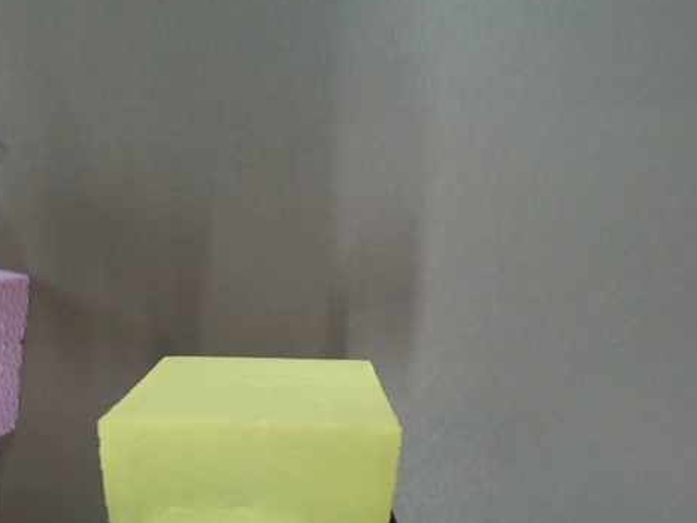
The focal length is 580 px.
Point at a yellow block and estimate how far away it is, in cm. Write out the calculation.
Location: (248, 465)
Edges: (109, 515), (387, 515)
Apparent size = 387 - 109 = 278 px
Real size ≈ 6.0 cm
Distance = focal length · real size / apparent size = 580 · 6.0 / 278 = 12.5 cm
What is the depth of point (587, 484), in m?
0.211
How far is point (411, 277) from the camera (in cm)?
20.6
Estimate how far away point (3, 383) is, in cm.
21.1
